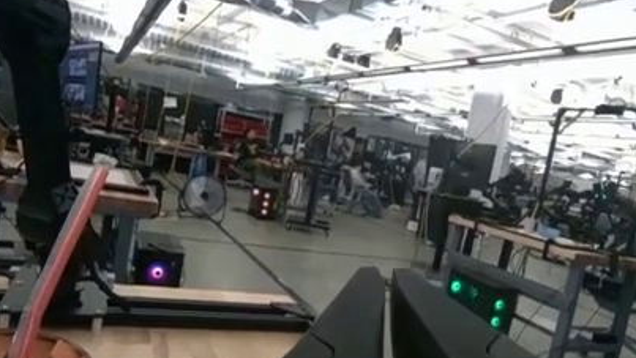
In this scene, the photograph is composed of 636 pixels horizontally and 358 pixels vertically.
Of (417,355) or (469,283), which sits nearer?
(417,355)

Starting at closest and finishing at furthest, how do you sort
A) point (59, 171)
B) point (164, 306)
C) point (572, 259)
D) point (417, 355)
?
point (417, 355), point (59, 171), point (164, 306), point (572, 259)

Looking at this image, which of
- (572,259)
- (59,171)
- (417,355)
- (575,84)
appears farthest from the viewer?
(575,84)

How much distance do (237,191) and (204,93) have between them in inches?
42.76

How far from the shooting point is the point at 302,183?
5599 millimetres

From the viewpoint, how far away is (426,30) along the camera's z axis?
17.686ft

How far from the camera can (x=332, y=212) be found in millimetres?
5584

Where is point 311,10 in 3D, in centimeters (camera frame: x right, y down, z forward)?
(-5.9, -178.9, 551.7)

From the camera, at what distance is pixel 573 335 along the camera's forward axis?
3321 mm

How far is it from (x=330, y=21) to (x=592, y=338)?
3.943 metres

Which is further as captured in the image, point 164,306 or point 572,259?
point 572,259

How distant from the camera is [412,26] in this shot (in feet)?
17.680

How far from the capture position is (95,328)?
2.272ft

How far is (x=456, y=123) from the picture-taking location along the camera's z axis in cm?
544.4

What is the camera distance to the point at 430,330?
0.074 m

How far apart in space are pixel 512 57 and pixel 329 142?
2066mm

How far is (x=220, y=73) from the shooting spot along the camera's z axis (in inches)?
215.86

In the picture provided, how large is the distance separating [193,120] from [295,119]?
3.553 feet

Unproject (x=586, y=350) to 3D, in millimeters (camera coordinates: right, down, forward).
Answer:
(1693, 1081, 3085)

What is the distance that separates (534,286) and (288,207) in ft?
9.725

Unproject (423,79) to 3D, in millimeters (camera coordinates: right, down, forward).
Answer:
(1139, -1062, 5491)

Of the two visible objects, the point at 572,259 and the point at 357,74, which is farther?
the point at 357,74

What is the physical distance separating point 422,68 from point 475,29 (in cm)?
65.4
